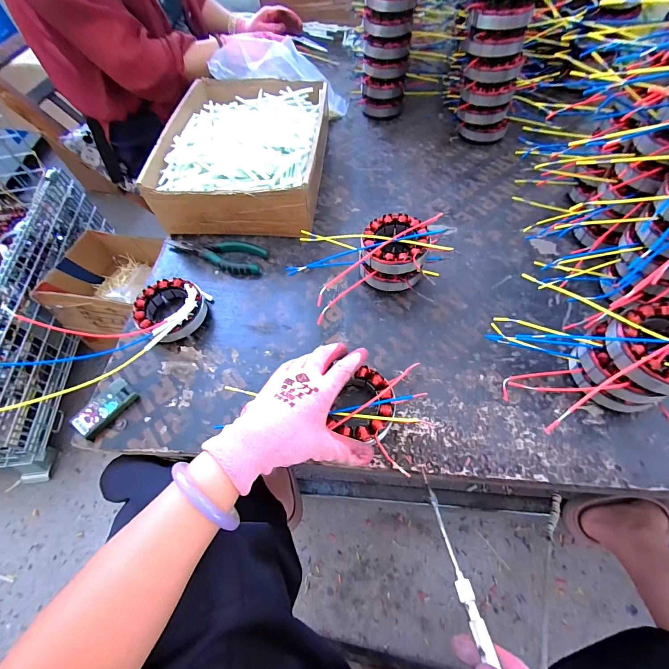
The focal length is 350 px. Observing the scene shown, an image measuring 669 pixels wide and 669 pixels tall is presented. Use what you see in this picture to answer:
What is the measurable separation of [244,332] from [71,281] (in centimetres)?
75.9

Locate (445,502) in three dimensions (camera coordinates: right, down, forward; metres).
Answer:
(0.221, 0.337, 0.693)

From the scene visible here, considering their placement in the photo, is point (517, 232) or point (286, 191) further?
point (517, 232)

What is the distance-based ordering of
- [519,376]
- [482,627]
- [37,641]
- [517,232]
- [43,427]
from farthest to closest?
[43,427] → [517,232] → [519,376] → [482,627] → [37,641]

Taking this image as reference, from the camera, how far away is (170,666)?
0.258 meters

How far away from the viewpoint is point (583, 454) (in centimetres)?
35.1

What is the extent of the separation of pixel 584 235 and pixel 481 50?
0.332 metres

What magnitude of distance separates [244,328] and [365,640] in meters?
0.711

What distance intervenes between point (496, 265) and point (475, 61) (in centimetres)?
35.0

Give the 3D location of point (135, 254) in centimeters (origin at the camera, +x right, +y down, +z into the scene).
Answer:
(-58.3, -23.5, 101.4)

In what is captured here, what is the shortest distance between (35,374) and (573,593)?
1.321 m

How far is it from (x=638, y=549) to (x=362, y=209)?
0.690 metres

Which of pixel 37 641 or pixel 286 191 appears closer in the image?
pixel 37 641

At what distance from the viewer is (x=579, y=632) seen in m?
0.683

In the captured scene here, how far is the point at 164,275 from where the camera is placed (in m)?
0.503

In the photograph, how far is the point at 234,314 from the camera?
0.466 metres

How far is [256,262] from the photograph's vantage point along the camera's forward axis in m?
0.513

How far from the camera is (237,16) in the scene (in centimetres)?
84.9

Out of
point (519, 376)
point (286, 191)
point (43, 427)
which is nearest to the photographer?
point (519, 376)

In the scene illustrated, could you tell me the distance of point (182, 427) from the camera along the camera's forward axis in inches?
15.22

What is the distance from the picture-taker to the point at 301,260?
0.511 meters

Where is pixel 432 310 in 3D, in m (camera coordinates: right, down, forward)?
(0.128, -0.031, 0.455)

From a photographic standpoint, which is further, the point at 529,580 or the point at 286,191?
the point at 529,580
